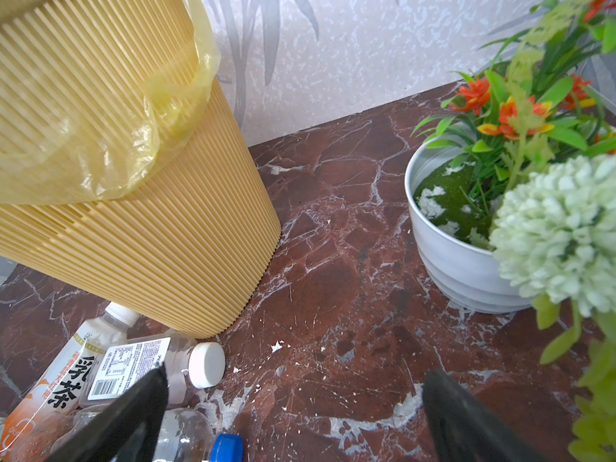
Which has the larger distance to the camera, pixel x=565, y=237 or pixel x=406, y=302? Pixel x=406, y=302.
Tell me the distance from the camera to pixel x=174, y=361. 254 millimeters.
How far does the camera sit from pixel x=101, y=28? 140 millimeters.
Length of the straight line joining pixel x=496, y=38 and pixel x=370, y=308? 457 millimeters.
Can you estimate how far pixel x=174, y=361 is from pixel x=101, y=28? 258 millimeters.
distance from pixel x=565, y=237 to pixel x=406, y=302? 174 millimeters.
For pixel x=208, y=392 and pixel x=496, y=38, whose distance to the camera is larger? Pixel x=496, y=38.
